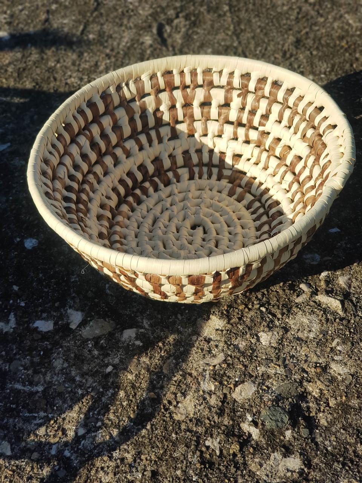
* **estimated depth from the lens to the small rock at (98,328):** 20 inches.
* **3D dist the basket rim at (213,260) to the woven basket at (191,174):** 7 inches.
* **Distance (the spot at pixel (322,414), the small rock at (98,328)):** 6 inches.
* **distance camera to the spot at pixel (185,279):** 17 inches.
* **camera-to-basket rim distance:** 17 inches.
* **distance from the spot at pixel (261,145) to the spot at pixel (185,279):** 7 inches.
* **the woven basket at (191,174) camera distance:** 23 inches.
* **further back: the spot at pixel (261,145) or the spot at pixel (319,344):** The spot at pixel (261,145).
